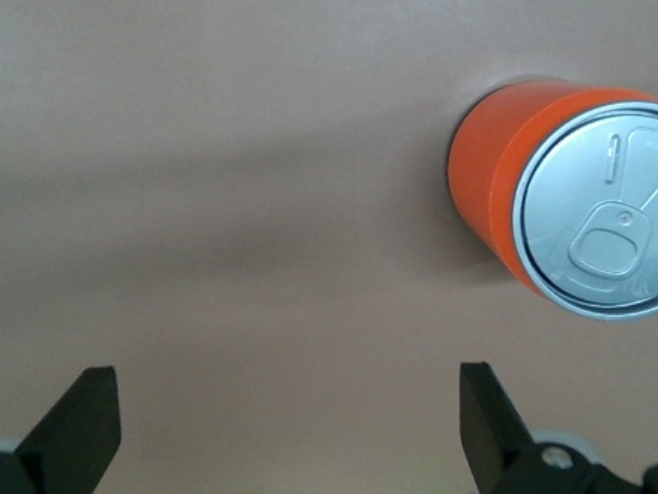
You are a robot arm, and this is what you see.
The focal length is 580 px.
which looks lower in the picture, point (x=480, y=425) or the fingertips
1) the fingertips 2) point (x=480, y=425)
2
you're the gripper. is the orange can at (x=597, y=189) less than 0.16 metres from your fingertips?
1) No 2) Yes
1
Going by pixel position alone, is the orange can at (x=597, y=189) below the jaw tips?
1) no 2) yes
1
